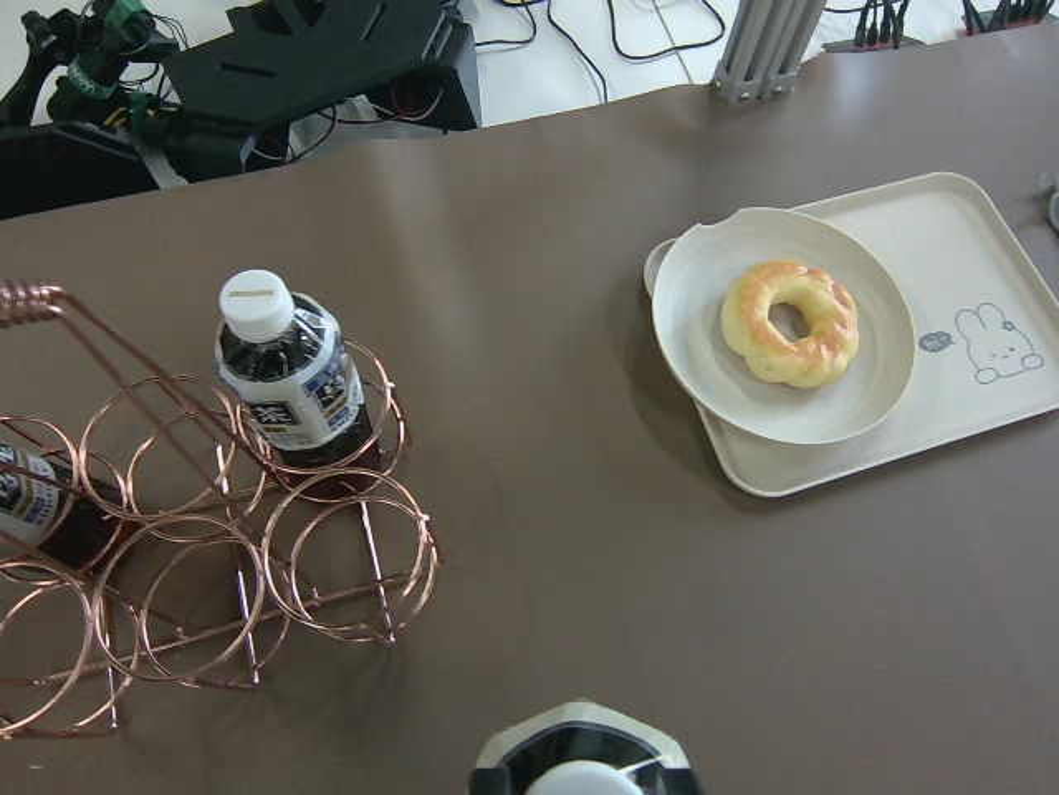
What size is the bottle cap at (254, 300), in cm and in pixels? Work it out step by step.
True size ≈ 3.2 cm
Endpoints: (245, 273), (268, 340)
Apparent size = √((268 − 245)² + (340 − 273)²) = 71 px
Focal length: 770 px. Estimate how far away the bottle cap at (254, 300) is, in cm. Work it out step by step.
Distance = focal length × true size ÷ apparent size = 770 × 3.2 ÷ 71 = 34.7 cm
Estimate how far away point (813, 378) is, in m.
0.549
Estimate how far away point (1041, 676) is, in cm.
50.0
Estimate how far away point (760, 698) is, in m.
0.491
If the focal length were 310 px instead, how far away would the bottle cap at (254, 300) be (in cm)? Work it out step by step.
Distance = focal length × true size ÷ apparent size = 310 × 3.2 ÷ 71 = 14.0 cm
